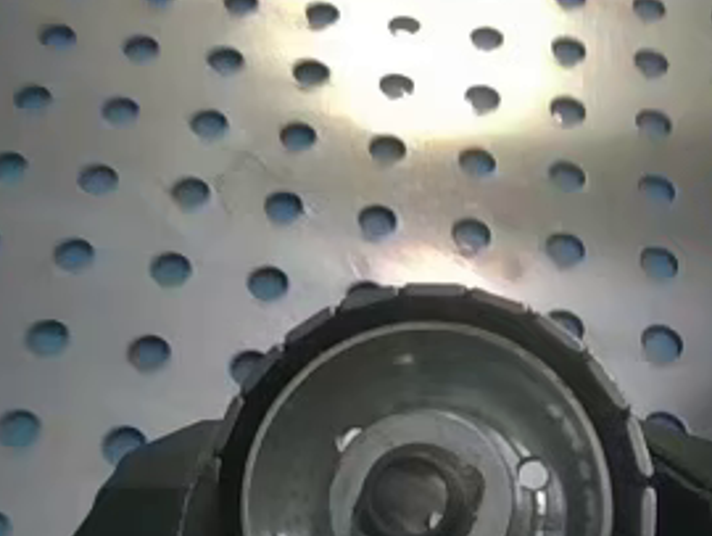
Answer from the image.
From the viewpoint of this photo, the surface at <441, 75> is 18.7 cm away.
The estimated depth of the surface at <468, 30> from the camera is 19.5 cm.
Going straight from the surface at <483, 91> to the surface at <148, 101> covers 5.8 cm.
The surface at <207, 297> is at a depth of 15.5 cm.
